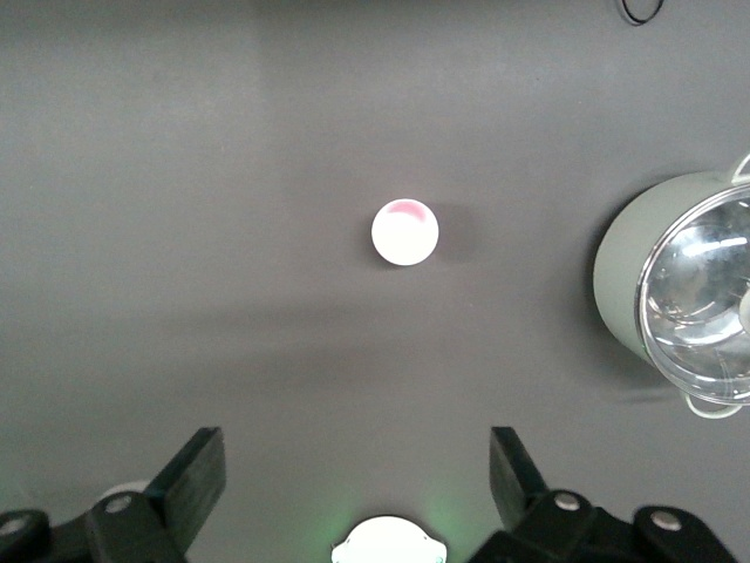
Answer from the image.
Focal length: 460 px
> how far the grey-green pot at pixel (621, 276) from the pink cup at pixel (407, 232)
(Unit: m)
They're about 0.251 m apart.
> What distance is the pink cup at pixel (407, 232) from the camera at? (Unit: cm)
Approximately 54.1 cm.
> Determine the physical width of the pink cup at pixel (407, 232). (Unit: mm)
Looks like 80 mm.
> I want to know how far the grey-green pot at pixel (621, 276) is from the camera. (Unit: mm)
Somewhere near 517 mm.
